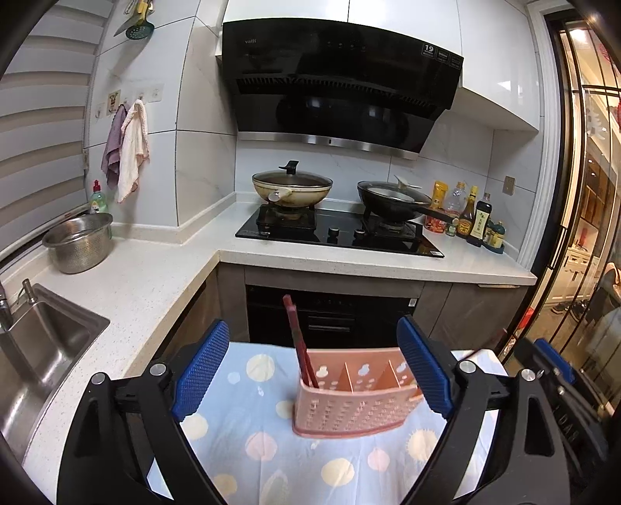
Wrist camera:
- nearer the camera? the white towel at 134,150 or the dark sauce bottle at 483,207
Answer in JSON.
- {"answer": "white towel"}
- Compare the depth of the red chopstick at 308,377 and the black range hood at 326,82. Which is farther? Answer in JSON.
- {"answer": "black range hood"}
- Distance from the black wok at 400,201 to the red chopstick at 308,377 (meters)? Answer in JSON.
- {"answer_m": 0.737}
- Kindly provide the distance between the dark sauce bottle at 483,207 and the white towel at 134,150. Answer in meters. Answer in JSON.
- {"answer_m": 1.409}
